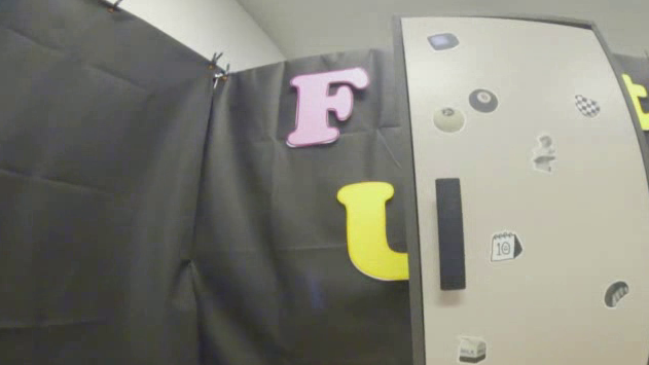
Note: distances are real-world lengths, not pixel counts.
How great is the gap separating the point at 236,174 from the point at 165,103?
423mm

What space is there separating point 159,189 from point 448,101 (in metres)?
0.94

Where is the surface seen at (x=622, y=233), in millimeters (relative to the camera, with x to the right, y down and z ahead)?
(403, 67, 307)

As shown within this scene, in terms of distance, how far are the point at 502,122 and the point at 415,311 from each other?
13.05 inches

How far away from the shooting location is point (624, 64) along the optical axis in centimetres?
97.4

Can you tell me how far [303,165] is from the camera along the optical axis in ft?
3.64

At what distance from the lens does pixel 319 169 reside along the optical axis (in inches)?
42.79

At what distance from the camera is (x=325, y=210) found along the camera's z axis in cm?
102.5

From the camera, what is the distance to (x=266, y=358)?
0.95 m

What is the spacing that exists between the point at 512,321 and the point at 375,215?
2.056 feet

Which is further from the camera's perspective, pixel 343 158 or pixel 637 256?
pixel 343 158

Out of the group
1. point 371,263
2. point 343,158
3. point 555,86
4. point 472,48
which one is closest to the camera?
point 555,86

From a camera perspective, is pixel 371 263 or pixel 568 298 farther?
pixel 371 263

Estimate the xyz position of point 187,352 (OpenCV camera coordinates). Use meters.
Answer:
(-0.492, 0.606, 0.896)

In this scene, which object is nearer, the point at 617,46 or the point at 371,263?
the point at 371,263

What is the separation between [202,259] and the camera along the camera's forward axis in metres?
1.08

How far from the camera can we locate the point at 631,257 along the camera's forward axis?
0.958 feet

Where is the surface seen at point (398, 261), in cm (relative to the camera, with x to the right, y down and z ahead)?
(20.4, 25.1, 87.6)

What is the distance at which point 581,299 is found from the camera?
309 millimetres

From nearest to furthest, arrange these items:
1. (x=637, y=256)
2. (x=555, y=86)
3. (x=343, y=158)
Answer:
1. (x=637, y=256)
2. (x=555, y=86)
3. (x=343, y=158)

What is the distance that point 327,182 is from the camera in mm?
1058

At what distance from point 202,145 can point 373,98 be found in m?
0.69

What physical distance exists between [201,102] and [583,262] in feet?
4.59
